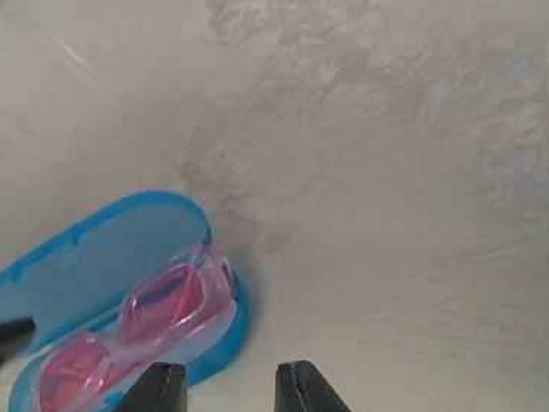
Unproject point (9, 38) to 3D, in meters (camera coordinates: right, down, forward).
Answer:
(-0.287, -0.181, 0.598)

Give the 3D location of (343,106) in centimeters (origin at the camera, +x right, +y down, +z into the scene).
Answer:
(4.1, -5.9, 34.7)

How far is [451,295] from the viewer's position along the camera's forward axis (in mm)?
269

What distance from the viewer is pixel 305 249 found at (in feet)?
1.029

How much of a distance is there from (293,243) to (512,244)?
0.360 feet

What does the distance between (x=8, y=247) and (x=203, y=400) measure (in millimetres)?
226

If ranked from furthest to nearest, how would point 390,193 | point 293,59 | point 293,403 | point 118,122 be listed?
1. point 118,122
2. point 293,59
3. point 390,193
4. point 293,403

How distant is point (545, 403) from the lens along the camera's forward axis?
9.20 inches

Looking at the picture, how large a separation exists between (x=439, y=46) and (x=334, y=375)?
19.4 cm

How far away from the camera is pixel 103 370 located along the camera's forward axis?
11.83 inches

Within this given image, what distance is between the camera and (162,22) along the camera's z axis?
0.475m

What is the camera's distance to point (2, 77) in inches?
22.23

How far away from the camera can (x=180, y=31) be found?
18.05 inches

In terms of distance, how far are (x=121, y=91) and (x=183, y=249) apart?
0.207 meters

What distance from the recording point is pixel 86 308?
0.322 meters

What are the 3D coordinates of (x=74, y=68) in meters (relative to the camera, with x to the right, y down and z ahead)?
(-0.182, -0.125, 0.508)

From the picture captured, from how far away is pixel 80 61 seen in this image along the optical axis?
510 millimetres

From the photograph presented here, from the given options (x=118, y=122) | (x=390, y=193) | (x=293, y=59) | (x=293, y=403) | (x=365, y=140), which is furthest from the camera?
(x=118, y=122)

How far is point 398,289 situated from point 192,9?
30.0 cm

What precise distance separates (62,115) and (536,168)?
0.371 metres

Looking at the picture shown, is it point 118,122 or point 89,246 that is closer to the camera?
point 89,246

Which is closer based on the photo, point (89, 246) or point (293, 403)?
point (293, 403)

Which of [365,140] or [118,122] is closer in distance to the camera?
[365,140]
